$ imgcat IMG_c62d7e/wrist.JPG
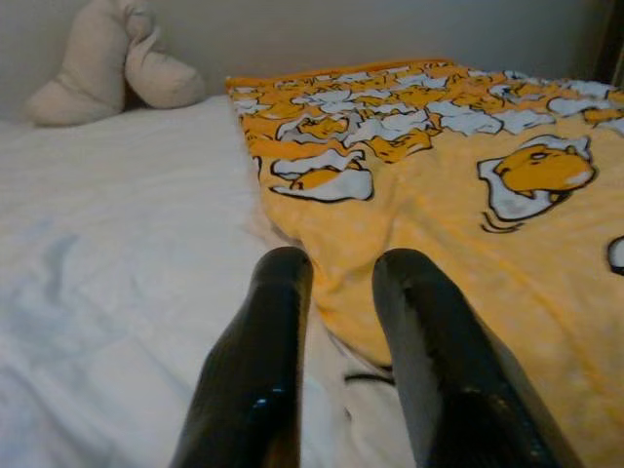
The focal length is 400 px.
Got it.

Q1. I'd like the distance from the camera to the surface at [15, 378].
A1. ~0.279 meters

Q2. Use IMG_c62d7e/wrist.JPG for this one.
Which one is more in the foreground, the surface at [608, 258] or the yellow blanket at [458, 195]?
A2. the surface at [608, 258]

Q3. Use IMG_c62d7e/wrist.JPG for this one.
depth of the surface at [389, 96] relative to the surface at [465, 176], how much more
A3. ~0.473 meters

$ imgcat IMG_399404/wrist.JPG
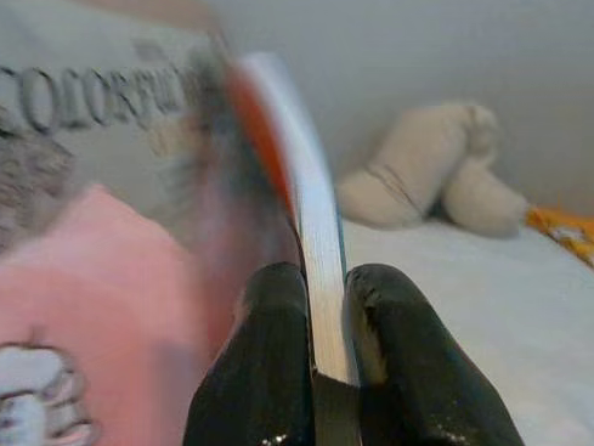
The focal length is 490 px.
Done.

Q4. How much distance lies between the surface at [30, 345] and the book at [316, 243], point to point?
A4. ~0.226 meters

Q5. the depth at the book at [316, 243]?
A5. ~0.099 meters

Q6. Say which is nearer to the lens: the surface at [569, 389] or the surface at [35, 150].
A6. the surface at [35, 150]

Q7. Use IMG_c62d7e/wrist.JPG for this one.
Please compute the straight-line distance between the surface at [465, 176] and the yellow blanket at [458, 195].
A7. ~0.061 meters

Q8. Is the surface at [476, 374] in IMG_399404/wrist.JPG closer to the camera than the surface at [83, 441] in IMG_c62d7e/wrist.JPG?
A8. yes

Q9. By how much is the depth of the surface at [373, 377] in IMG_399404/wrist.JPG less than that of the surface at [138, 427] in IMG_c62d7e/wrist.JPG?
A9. 0.177 meters

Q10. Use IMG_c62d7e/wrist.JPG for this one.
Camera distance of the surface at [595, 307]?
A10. ~0.288 meters

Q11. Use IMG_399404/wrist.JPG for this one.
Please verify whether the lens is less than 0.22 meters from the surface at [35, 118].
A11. no

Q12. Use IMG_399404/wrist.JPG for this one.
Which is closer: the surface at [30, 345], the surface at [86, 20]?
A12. the surface at [30, 345]

